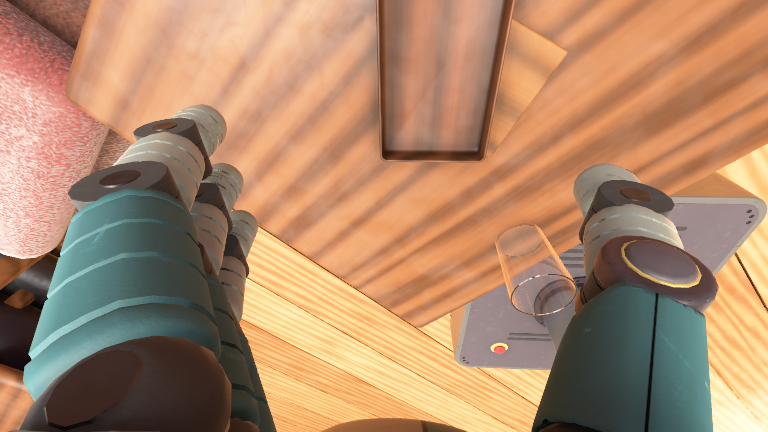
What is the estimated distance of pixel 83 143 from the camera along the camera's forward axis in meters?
0.477

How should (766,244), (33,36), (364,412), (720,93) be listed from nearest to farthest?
(720,93)
(33,36)
(766,244)
(364,412)

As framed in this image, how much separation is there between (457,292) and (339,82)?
1.251 ft

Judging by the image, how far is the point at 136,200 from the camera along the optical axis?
0.093 metres

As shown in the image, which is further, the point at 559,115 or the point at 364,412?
the point at 364,412

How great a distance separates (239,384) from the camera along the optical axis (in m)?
0.092

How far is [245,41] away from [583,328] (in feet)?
1.236

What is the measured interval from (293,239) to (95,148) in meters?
0.351

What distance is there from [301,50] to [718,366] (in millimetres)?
2065

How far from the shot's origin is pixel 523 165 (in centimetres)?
39.6

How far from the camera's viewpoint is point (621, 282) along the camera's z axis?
11.0 centimetres

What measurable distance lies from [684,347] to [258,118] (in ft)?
1.318

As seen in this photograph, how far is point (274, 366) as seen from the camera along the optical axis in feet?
5.251

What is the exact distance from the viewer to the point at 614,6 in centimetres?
29.5

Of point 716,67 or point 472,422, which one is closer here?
point 716,67

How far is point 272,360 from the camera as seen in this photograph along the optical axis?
156.6cm

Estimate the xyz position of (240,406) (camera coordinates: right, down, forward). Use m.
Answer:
(-0.039, 0.052, 0.087)

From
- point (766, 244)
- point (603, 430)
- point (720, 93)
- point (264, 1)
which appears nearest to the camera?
point (603, 430)

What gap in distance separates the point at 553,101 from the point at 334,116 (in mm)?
245

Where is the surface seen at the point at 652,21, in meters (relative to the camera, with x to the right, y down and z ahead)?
(0.254, -0.184, 0.301)

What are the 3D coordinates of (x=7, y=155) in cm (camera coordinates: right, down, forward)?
(-55.4, -8.9, 46.7)

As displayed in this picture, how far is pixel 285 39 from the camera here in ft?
1.070

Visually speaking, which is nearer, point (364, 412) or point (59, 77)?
point (59, 77)
